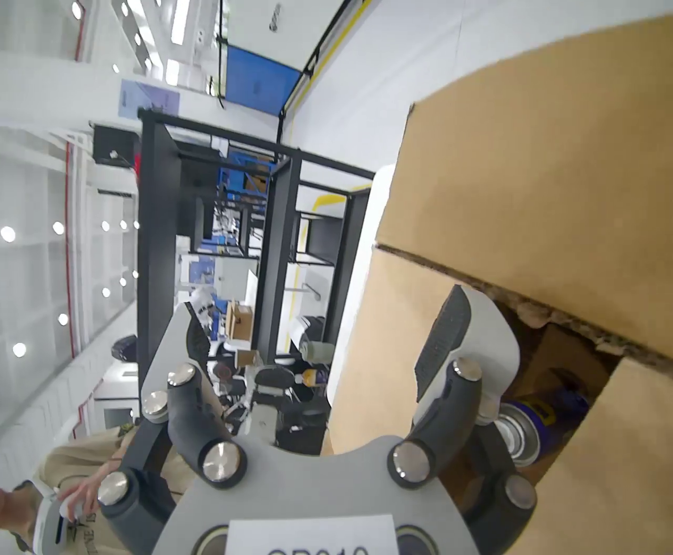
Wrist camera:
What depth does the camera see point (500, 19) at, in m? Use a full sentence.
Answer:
The depth of point (500, 19) is 0.918 m.
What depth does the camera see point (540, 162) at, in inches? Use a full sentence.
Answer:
Along the camera's viewing axis, point (540, 162) is 4.3 in out.
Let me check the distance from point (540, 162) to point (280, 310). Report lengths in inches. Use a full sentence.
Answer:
The estimated distance from point (280, 310) to point (540, 162) is 26.2 in.
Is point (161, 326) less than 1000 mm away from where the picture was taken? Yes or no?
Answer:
yes
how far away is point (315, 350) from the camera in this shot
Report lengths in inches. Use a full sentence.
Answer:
From where the picture was taken, point (315, 350) is about 39.7 in away.
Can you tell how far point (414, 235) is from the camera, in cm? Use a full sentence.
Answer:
In camera coordinates, point (414, 235) has a depth of 18.9 cm.
